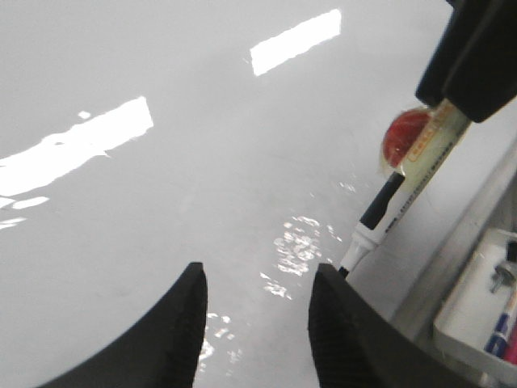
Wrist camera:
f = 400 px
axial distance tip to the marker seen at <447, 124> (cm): 6.9
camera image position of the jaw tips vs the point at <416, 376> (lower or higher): higher
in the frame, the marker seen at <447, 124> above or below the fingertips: above
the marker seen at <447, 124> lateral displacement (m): 0.082 to the right
